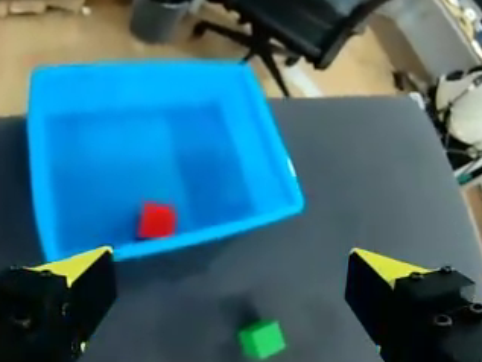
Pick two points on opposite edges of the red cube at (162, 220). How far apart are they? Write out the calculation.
Actual size ≈ 3.4 cm
Edges: (139, 220), (177, 220)
Apparent size = 177 − 139 = 38 px
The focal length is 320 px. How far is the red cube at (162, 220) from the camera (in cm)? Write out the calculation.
Depth = focal length × actual size ÷ apparent size = 320 × 3.4 ÷ 38 = 28.6 cm
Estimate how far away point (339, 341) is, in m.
0.312
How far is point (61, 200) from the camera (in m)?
0.263
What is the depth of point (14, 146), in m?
0.265
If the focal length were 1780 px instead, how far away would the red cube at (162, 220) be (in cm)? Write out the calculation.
Depth = focal length × actual size ÷ apparent size = 1780 × 3.4 ÷ 38 = 159.3 cm
